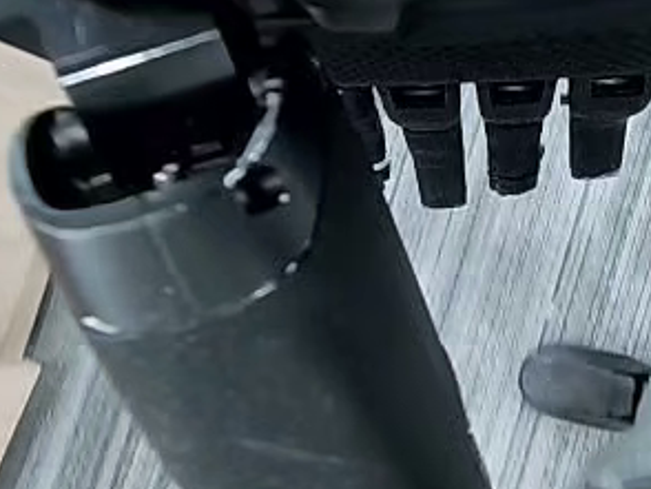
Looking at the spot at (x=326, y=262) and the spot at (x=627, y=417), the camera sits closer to the spot at (x=326, y=262).
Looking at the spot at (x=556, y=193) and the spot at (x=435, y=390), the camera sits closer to the spot at (x=435, y=390).
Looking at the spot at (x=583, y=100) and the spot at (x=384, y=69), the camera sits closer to the spot at (x=384, y=69).
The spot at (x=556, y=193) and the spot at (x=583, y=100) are 18.6 in apart.
